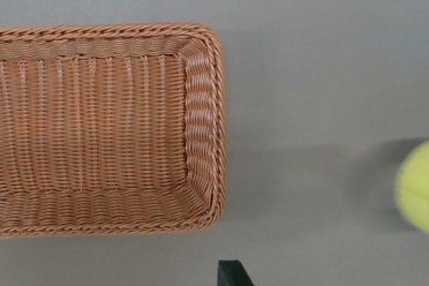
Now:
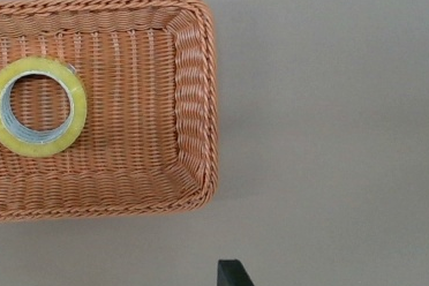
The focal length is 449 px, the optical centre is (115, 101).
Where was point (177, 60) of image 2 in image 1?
[187, 85]
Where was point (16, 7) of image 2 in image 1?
[36, 34]
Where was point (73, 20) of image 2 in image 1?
[89, 46]
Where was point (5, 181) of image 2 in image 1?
[20, 198]
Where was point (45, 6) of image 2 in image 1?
[63, 33]
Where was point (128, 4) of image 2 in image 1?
[142, 32]
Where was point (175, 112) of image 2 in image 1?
[185, 134]
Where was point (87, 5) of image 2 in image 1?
[102, 32]
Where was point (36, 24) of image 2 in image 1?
[53, 49]
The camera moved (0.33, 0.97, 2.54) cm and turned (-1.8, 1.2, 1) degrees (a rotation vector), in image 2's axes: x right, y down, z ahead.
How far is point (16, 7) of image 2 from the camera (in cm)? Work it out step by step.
In image 1: (36, 34)
Lens distortion: small
Corrected for the turn = (36, 34) rotated by (1.8, -1.2, -1) degrees = (25, 21)
Shift in y = 21 - 7 = 14 px
Pixels from centre = 21 - 101 = -80 px
Depth = (focal length * move down - pixels from centre * move ahead) / shift = (449 * 0.97 - (-80) * 2.54) / 14 = (435.53 - (-203.2)) / 14 = 638.73 / 14 = 45.6 cm
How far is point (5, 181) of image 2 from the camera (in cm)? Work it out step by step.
In image 1: (20, 198)
Lens distortion: small
Corrected for the turn = (20, 198) rotated by (1.8, -1.2, -1) degrees = (12, 185)
Shift in x = 12 - 5 = 7 px, too small to triangulate
Estimated depth ~ 54.2 cm
